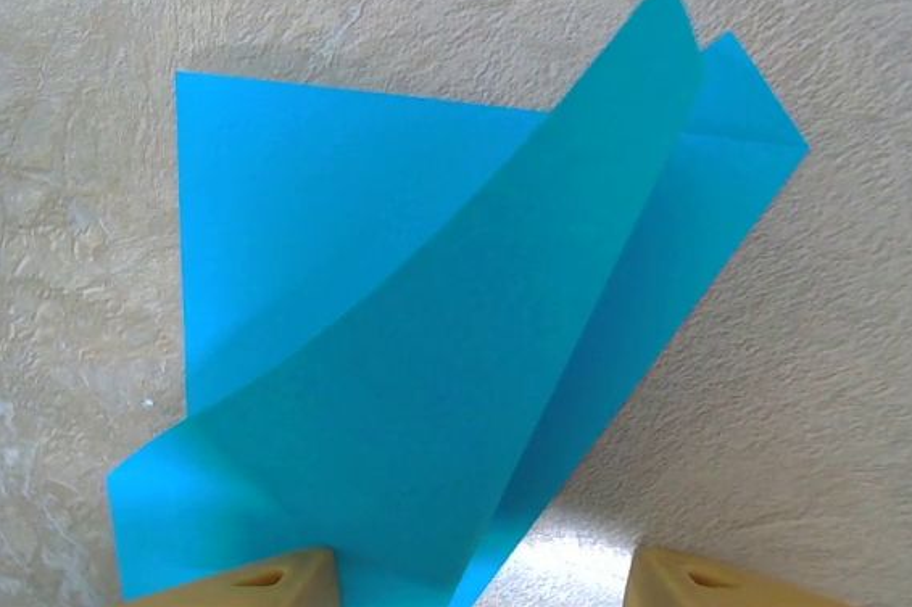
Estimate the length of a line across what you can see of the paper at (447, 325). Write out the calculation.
True span ≈ 7.4 cm
Edges: (178, 127), (596, 435)
Span in pixels = sqrt((596 - 178)^2 + (435 - 127)^2) = 519 px
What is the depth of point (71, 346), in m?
0.111
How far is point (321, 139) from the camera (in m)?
0.084
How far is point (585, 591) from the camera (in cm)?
9.5
